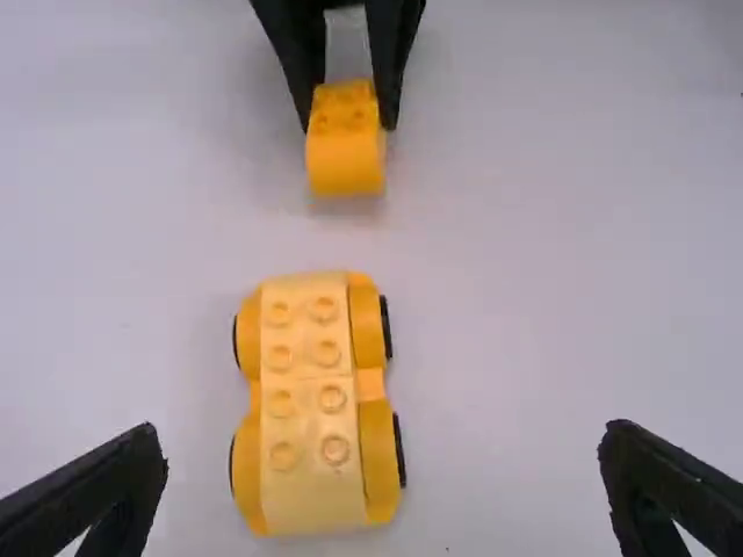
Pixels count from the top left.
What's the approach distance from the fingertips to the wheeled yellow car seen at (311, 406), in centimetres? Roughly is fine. 5
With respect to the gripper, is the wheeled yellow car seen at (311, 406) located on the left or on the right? left
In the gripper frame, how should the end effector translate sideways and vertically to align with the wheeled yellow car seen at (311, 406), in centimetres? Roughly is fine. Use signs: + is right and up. (-2, -3)
